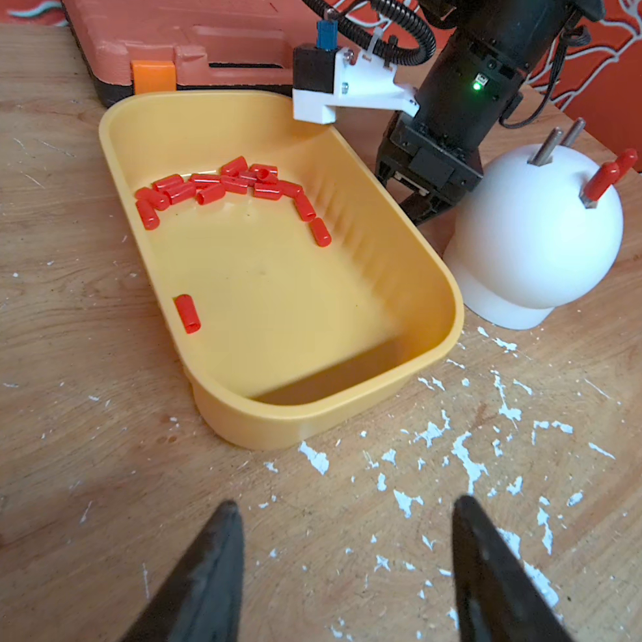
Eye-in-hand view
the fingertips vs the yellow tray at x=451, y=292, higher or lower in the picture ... Lower.
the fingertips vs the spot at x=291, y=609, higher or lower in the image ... Higher.
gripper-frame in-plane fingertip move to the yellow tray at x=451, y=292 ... Right 2.6 inches, down 1.7 inches.
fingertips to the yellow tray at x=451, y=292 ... 7.4 inches.
